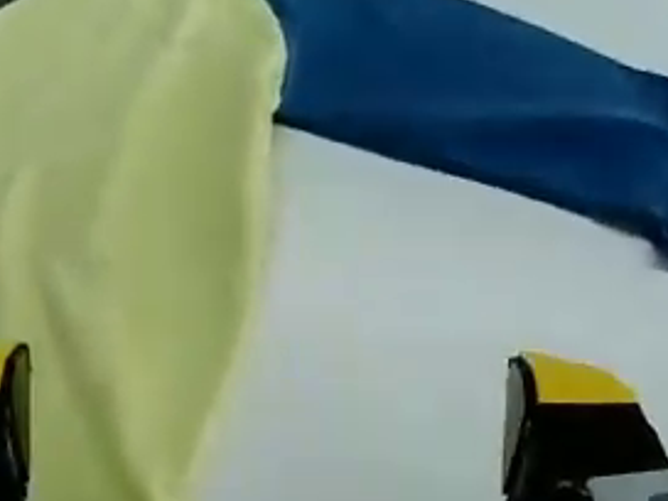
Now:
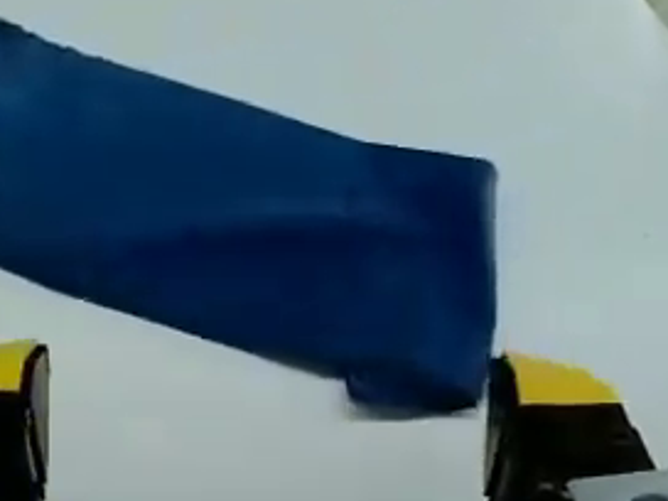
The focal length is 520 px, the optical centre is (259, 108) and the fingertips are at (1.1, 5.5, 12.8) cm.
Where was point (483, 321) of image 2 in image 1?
out of view
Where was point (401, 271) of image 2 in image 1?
out of view
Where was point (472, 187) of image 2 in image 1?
out of view
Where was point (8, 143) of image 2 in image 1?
[314, 31]
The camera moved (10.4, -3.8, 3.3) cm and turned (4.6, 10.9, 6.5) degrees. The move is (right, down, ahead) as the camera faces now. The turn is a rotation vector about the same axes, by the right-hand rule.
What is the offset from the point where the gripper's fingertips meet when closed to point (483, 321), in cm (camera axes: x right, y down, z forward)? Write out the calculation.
In image 1: out of view, so can't triangulate
Depth by eye ~ 15.8 cm
Right of the camera ~ 7.8 cm
Down from the camera ~ 7.4 cm
From the fingertips = (right, down, depth) - fingertips = (7.8, 7.4, 15.8) - (1.1, 5.5, 12.8) = (6.7, 1.9, 3.0) cm
Would closing now pinch that exact spot? no
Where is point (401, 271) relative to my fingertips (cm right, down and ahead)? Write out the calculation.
In image 1: out of view, so can't triangulate
Depth by eye ~ 17.8 cm
Right of the camera ~ 5.2 cm
Down from the camera ~ 5.9 cm
From the fingertips = (right, down, depth) - fingertips = (5.2, 5.9, 17.8) - (1.1, 5.5, 12.8) = (4.1, 0.4, 5.0) cm
Would closing now pinch that exact spot? no
